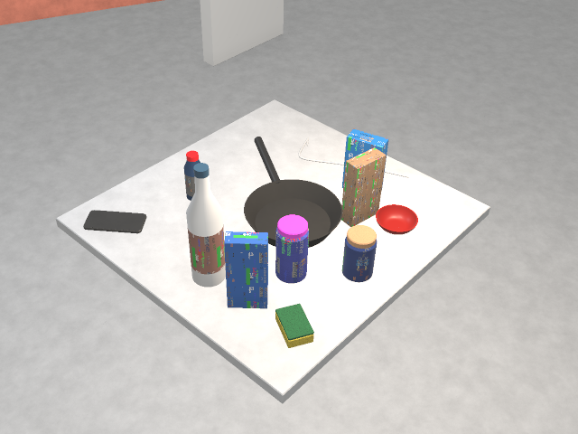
Is the spot at (x=392, y=164) nearer to the camera than the jar seen at (x=292, y=249), or the other way round?
Pretty sure it's the jar seen at (x=292, y=249).
In this picture, how far from the camera is the spot at (x=294, y=256), in metres?
Maybe 1.51 m.
I'd like the distance from the camera to the pan seen at (x=291, y=202). (in metres)
Approximately 1.78 m.
Which one is closer to the lens, the bottle seen at (x=205, y=232) or the spot at (x=483, y=387), in this image?
The bottle seen at (x=205, y=232), I think.
Estimate how far the spot at (x=483, y=387) lies from the jar seen at (x=292, y=249) in the physical scene. (in metres)
~0.96 m
